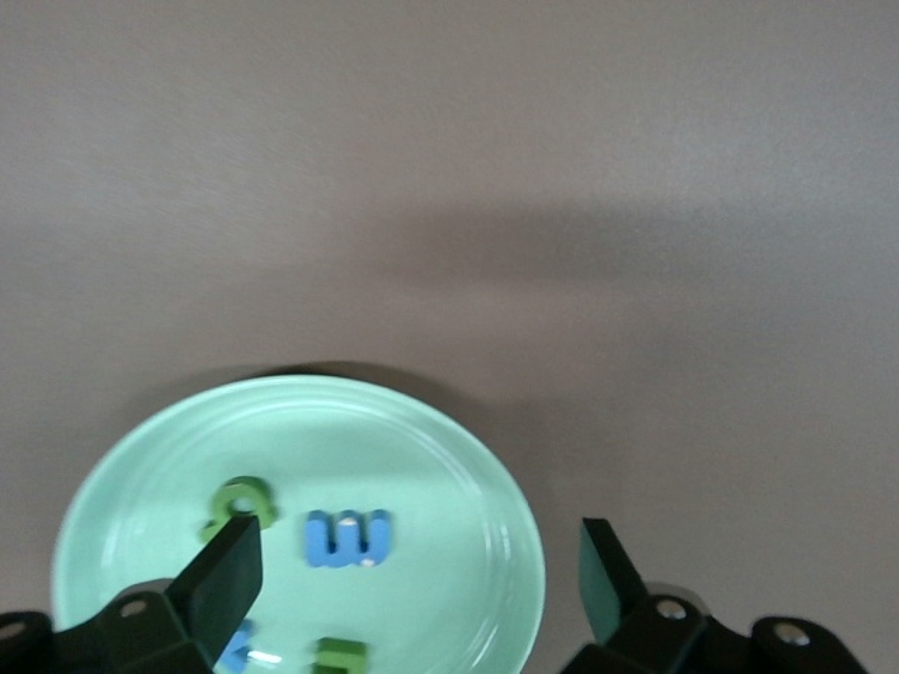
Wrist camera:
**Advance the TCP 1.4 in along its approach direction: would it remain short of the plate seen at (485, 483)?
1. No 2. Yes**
2

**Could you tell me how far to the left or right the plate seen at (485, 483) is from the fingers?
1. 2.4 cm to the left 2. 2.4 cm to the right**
2

